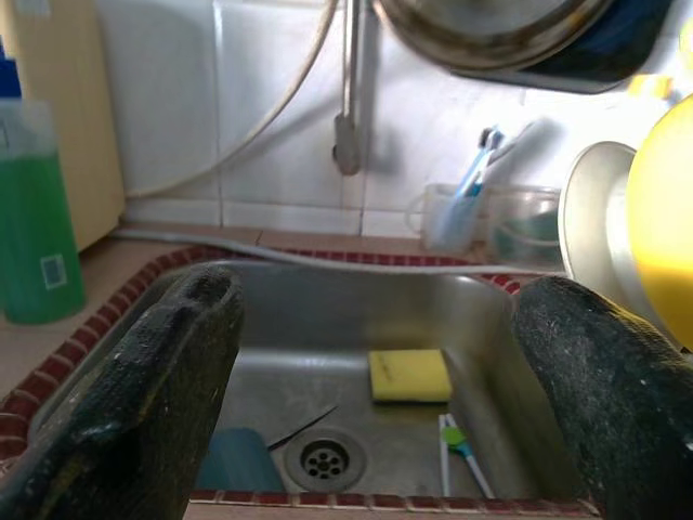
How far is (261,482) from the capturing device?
0.345 m

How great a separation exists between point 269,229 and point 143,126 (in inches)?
7.94

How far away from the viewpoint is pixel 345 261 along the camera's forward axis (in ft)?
1.744

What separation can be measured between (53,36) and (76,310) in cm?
24.6

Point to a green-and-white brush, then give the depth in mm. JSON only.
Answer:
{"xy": [452, 434], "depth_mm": 478}

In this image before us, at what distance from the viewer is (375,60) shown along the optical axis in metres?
0.523

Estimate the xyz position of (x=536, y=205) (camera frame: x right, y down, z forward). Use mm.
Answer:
(207, -58, 481)

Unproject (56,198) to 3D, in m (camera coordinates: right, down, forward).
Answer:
(-0.231, -0.046, 0.340)

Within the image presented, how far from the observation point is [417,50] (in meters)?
0.505

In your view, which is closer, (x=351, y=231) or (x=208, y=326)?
(x=208, y=326)

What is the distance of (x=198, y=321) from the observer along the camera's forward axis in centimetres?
7.4

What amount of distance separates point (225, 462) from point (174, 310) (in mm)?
328

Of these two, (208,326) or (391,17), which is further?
(391,17)

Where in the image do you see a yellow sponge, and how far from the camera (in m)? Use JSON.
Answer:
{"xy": [410, 375], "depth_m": 0.530}

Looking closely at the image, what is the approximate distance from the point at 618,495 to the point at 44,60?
0.482m

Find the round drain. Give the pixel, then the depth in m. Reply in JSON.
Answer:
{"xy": [324, 463], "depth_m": 0.452}

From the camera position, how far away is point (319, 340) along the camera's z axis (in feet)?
1.849

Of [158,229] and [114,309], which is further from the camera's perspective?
[158,229]

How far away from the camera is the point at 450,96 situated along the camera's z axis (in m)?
0.544

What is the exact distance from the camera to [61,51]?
0.399 meters
